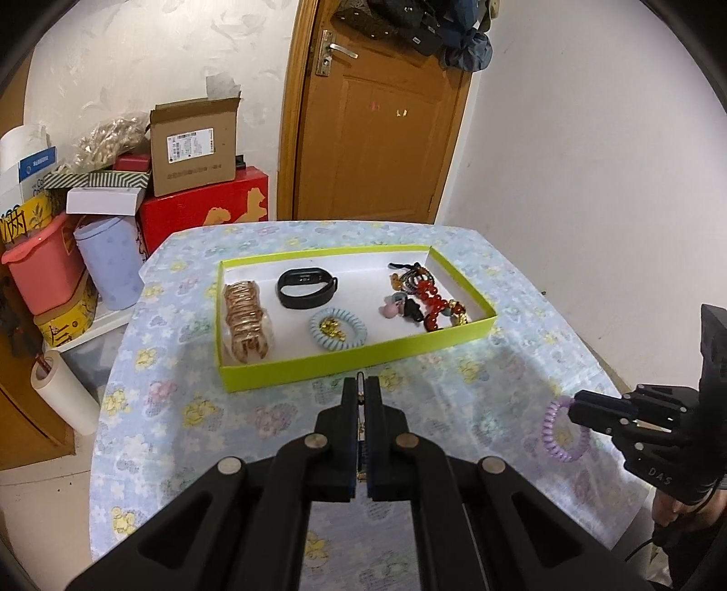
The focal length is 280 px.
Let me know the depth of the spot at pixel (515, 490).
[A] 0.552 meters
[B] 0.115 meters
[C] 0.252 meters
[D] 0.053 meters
D
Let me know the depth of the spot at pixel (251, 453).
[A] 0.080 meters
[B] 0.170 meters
B
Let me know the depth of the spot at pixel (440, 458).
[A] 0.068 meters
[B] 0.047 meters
A
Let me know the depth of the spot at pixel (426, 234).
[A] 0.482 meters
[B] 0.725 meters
A
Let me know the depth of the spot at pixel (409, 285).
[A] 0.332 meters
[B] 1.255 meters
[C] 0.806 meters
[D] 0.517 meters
A
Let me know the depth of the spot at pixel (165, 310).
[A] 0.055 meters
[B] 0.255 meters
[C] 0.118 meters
B
